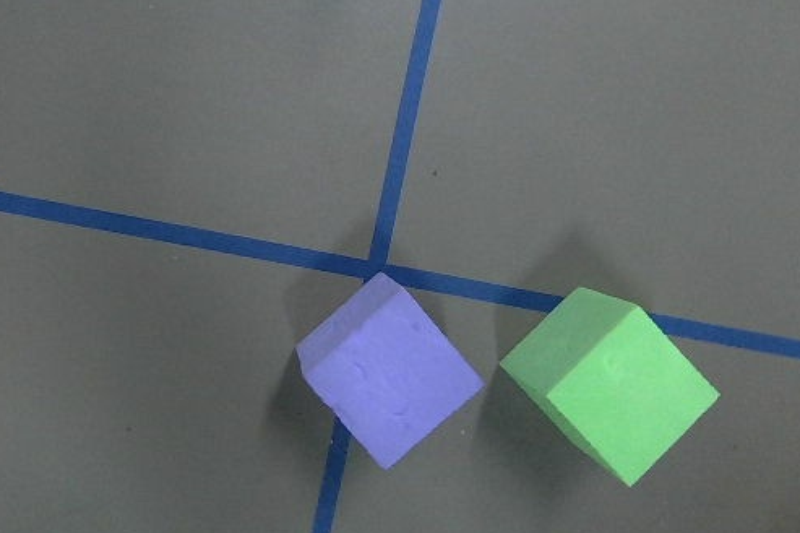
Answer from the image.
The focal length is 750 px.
required jaw opening for the purple cube	6.0 centimetres
